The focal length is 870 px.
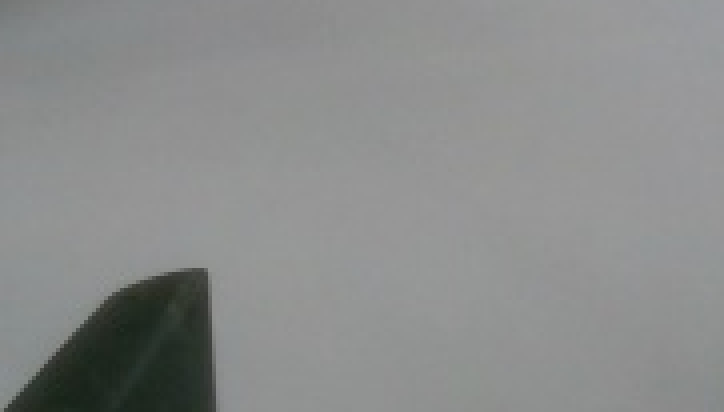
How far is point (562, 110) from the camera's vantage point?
318 mm

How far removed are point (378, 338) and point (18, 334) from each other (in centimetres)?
10.9

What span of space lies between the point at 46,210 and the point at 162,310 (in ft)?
0.755

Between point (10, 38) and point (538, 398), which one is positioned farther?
point (10, 38)

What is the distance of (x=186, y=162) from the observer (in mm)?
312

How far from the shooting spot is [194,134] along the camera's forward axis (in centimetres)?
32.2

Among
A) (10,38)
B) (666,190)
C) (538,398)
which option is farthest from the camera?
(10,38)

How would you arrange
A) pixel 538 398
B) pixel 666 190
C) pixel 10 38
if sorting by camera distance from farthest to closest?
pixel 10 38 > pixel 666 190 > pixel 538 398

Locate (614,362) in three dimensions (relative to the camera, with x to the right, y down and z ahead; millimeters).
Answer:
(72, 45, 243)

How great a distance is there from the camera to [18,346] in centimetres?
26.2

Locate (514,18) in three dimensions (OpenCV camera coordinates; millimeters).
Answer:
(63, -76, 360)

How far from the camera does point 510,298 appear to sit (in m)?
0.262

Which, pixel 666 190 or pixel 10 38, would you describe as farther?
pixel 10 38

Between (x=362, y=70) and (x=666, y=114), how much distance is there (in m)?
0.115

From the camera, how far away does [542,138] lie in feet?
1.013

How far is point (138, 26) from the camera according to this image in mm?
371

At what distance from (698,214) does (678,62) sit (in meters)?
0.080

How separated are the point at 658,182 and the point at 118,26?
8.93 inches

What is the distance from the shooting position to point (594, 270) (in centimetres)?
26.7

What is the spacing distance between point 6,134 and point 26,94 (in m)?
0.023

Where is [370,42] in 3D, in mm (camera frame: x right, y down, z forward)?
(4, -65, 354)

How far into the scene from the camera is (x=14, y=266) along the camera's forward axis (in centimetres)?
28.4
